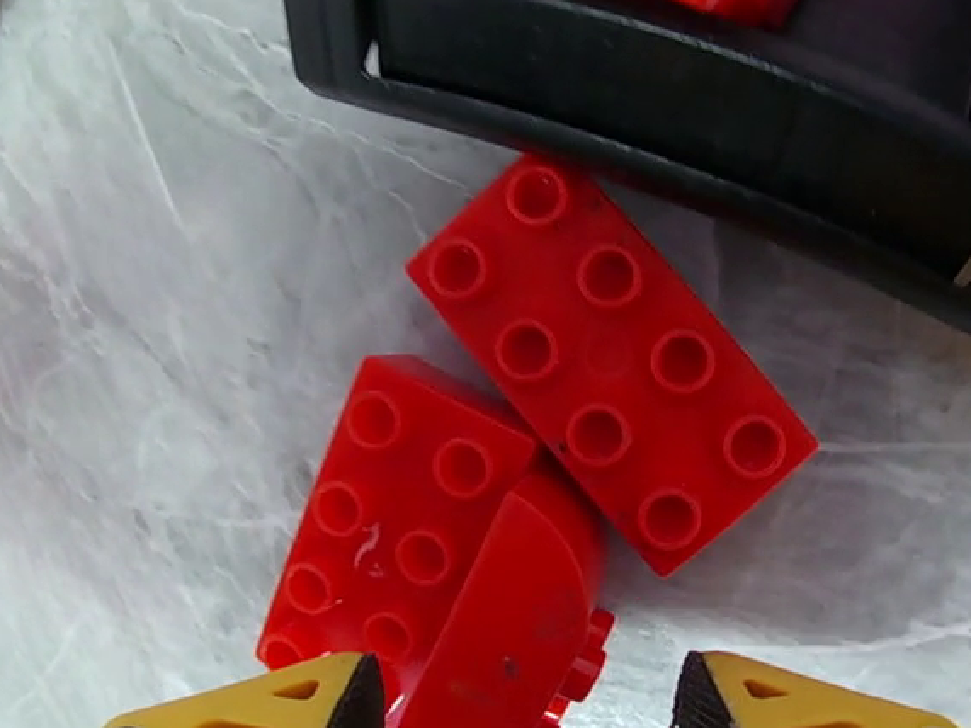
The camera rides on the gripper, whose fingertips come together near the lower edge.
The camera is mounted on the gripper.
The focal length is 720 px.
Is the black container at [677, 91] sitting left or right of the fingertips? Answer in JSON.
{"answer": "right"}
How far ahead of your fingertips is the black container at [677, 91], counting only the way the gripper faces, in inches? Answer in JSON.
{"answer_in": 1.2}
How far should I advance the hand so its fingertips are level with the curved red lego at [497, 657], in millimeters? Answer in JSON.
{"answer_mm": 6}
